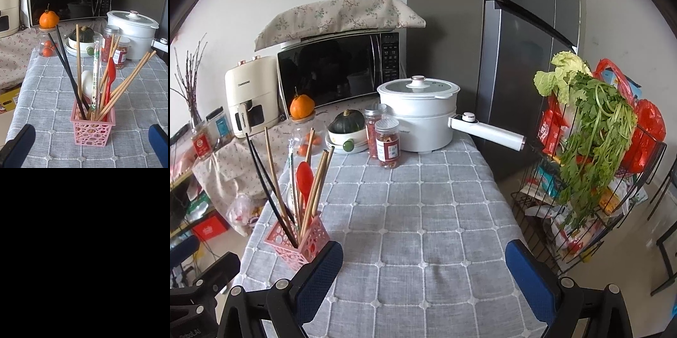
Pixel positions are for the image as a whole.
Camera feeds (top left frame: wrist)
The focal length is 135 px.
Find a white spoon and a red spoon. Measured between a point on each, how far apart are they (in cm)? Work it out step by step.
White spoon: pixel (87, 83), depth: about 25.7 cm
Red spoon: pixel (110, 76), depth: about 23.7 cm
Offset in the image plane: about 4.3 cm
Depth offset = 25.7 - 23.7 = 2.0 cm
Distance = sqrt(offset in the image plane^2 + depth offset^2) = sqrt(4.3^2 + 2.0^2) = 4.7 cm
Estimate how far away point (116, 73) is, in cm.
48.7
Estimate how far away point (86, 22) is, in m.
0.691
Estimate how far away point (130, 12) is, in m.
0.496
